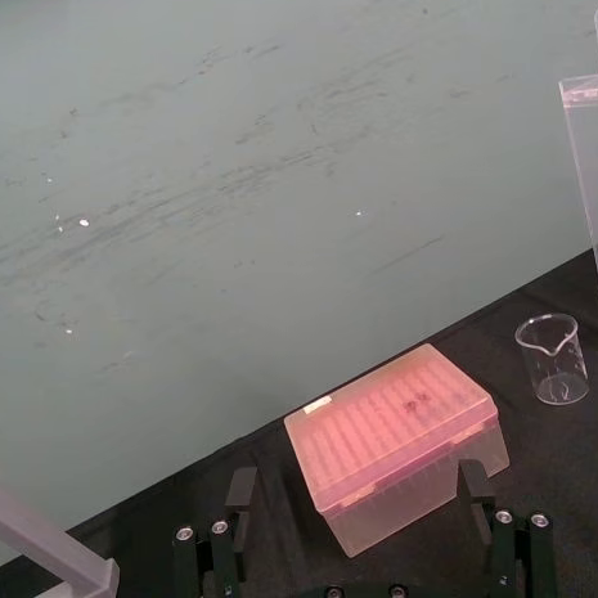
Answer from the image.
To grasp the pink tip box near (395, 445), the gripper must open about 114 mm.
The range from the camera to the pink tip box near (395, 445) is 285 mm.
